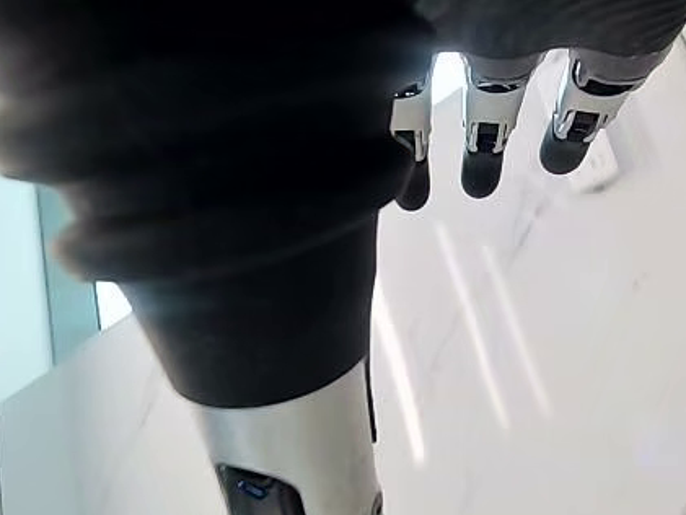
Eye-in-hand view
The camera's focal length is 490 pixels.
- Please report the distance between the lens and the point at (548, 149). Measure in cm. A rough figure will do. Write numbers in words.
- nineteen centimetres
- what's the gap in depth from the point at (408, 168) to the point at (576, 101)
Measure in cm. A rough figure will do. Write numbers in words.
- eight centimetres
- How far back from the lens is the point at (215, 393) in cm? A rough figure will do. Write numbers in words.
- six centimetres
- How much distance separates the camera from the point at (587, 18) in cm? A rough figure will do. Write numbers in words.
- eight centimetres
- in the picture how much farther away the point at (414, 328) is than the point at (561, 281)
Measure in cm. A rough figure will do. Write numbers in words.
- fourteen centimetres
- I'd like to know the distance between the point at (414, 328) and the point at (215, 393). Measure in cm. A rough figure will do. Write numbers in words.
- eighty-two centimetres
